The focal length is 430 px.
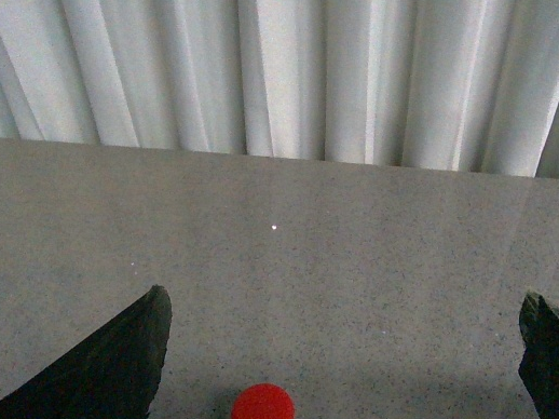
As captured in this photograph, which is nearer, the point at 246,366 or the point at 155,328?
the point at 155,328

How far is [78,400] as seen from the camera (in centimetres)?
6.8

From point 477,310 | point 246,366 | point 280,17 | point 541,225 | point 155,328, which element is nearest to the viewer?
point 155,328

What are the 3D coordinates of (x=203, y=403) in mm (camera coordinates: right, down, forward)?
(-61, 156, 347)

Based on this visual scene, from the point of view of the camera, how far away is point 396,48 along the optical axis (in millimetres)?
630

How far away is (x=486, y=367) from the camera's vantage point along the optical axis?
0.36m

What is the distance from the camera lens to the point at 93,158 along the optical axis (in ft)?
2.52

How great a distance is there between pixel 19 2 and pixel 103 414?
762 mm

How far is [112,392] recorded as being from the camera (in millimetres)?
77

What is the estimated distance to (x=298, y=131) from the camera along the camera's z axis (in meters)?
0.71

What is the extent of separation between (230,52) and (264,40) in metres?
0.07

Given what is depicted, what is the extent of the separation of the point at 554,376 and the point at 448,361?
0.32m

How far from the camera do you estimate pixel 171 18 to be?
622 mm

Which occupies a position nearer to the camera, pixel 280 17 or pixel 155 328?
pixel 155 328

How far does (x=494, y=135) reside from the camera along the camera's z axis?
681 mm

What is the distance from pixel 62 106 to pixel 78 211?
0.788 feet

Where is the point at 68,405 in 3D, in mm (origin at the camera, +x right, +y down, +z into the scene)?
(-32, 29, 66)

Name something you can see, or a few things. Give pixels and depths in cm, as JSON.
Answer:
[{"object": "round red cap", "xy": [261, 415], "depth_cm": 25.4}, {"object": "grey speckled table", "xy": [390, 248], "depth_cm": 51.3}]
